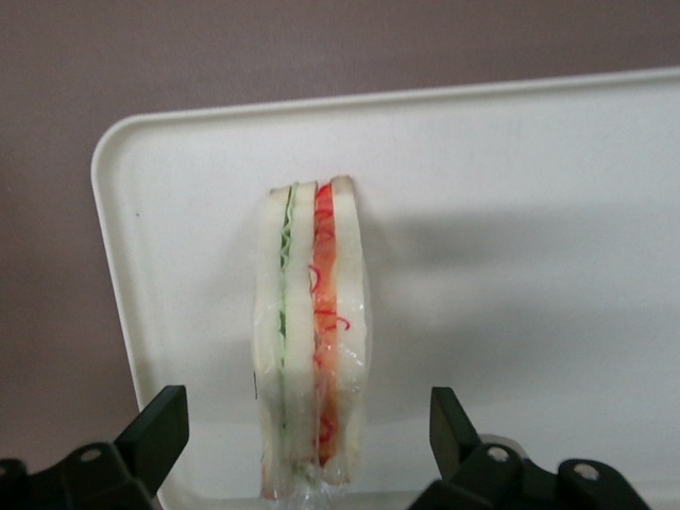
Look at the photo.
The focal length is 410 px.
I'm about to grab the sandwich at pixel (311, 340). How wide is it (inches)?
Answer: 1.9 in
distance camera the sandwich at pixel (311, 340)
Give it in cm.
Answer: 16.6 cm
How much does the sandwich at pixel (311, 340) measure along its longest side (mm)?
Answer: 149 mm
